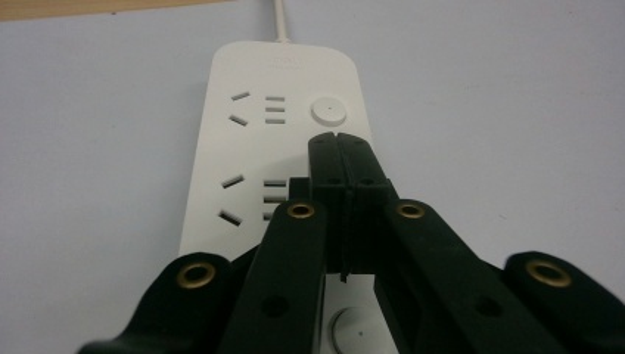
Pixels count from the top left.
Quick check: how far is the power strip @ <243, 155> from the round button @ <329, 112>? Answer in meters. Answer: 0.039
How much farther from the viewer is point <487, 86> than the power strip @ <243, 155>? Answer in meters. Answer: 0.102
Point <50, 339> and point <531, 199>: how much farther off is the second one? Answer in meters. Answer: 0.063
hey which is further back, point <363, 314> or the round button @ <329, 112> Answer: round button @ <329, 112>
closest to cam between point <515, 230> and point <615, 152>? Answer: point <515, 230>
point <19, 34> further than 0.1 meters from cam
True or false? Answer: True
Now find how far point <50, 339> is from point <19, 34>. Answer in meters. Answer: 0.177
